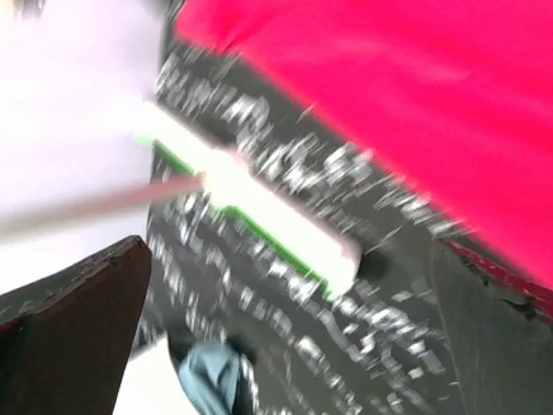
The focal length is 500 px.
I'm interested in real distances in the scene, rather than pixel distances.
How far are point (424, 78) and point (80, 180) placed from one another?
1.515ft

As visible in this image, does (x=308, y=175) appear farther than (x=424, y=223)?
Yes

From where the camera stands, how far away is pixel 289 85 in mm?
420

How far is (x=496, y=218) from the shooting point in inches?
11.66

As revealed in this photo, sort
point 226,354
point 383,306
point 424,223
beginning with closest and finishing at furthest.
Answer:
point 424,223 → point 383,306 → point 226,354

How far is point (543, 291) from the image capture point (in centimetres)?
10.1

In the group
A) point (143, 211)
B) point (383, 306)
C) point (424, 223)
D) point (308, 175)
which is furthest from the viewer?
point (143, 211)

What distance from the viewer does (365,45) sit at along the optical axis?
34.2 centimetres

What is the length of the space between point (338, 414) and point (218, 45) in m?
0.357

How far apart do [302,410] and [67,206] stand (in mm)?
295

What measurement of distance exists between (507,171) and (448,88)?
63 mm

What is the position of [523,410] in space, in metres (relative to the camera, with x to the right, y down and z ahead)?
(0.046, 0.038, 0.092)

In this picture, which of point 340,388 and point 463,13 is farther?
point 340,388

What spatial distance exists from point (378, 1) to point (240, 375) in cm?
43.1

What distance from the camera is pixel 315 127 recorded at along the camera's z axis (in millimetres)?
416

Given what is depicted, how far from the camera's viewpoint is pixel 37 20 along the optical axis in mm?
506

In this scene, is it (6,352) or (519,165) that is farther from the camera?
(519,165)

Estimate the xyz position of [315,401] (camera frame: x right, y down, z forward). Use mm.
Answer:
(37, 185, 477)

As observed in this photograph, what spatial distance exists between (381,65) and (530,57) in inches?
4.05

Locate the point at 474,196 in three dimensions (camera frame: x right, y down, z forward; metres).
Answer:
(0.124, -0.007, 0.304)

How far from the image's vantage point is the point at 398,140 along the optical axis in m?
0.341

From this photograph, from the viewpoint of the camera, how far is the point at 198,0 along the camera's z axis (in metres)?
0.445

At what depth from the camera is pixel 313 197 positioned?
43.0 centimetres
